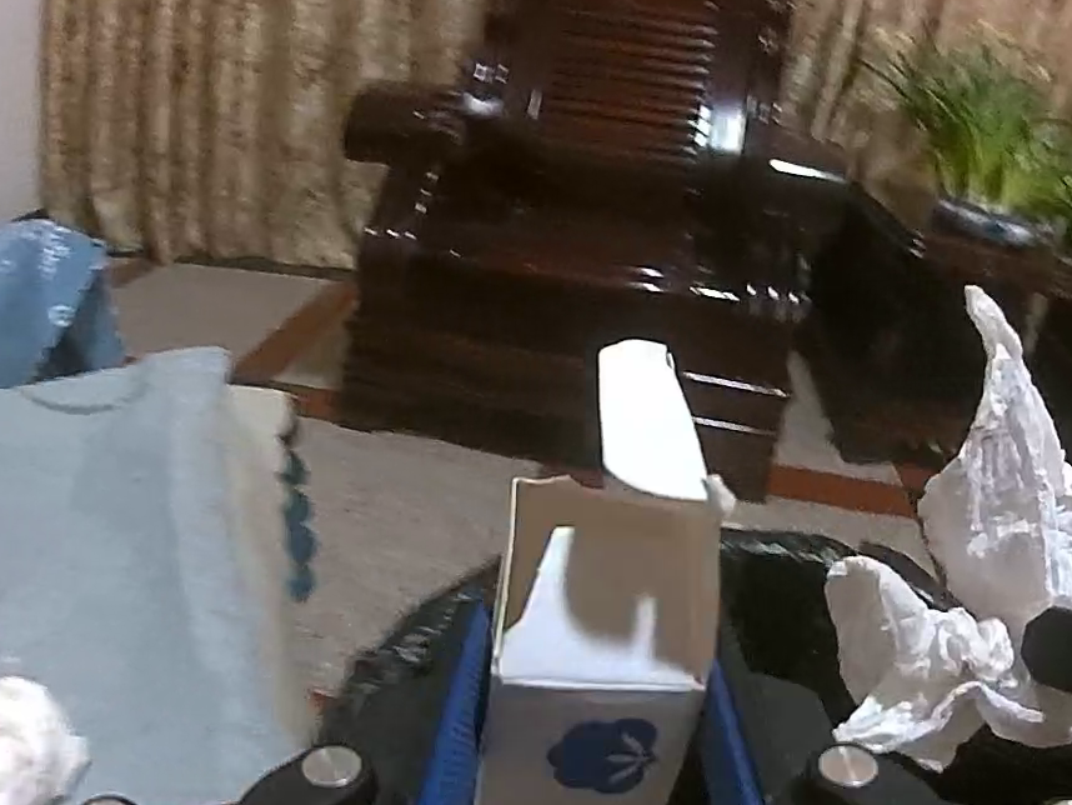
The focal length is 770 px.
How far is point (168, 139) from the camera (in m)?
1.943
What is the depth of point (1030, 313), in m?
1.904
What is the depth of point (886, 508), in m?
1.400
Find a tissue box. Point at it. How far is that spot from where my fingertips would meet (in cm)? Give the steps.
Where the fingertips would meet: pixel (591, 639), depth ≈ 13.1 cm
Tissue box: pixel (607, 575), depth ≈ 10.4 cm
Ahead = object depth − fingertip depth = 10.4 − 13.1 = -2.7 cm
Right of the fingertips ≈ 0.2 cm
Down from the fingertips ≈ -1.6 cm
Total distance = √(ahead² + right² + down²) = √((-2.7)² + 0.2² + (-1.6)²) = 3.1 cm
